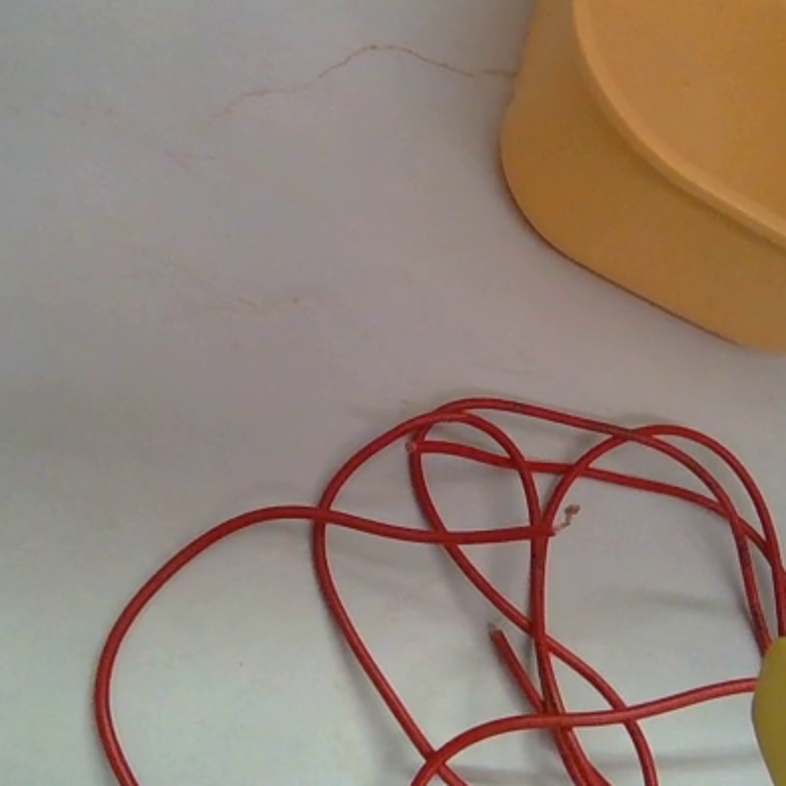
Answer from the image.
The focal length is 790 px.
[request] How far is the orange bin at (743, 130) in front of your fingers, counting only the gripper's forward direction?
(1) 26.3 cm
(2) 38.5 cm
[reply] (1)
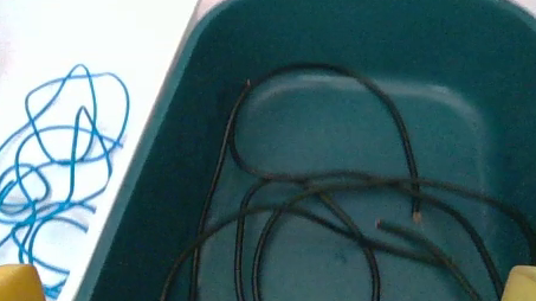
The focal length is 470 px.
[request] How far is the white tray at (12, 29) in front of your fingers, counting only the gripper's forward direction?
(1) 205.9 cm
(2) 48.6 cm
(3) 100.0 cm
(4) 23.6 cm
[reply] (4)
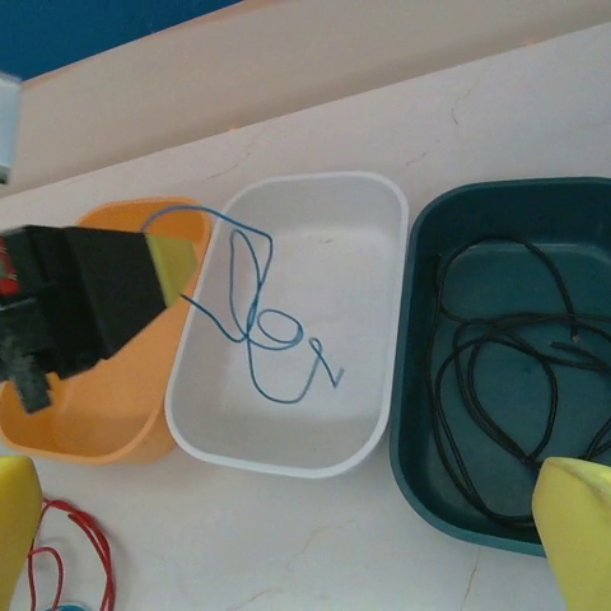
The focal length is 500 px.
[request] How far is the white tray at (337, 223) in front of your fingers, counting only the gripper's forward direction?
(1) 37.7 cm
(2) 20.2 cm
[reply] (1)
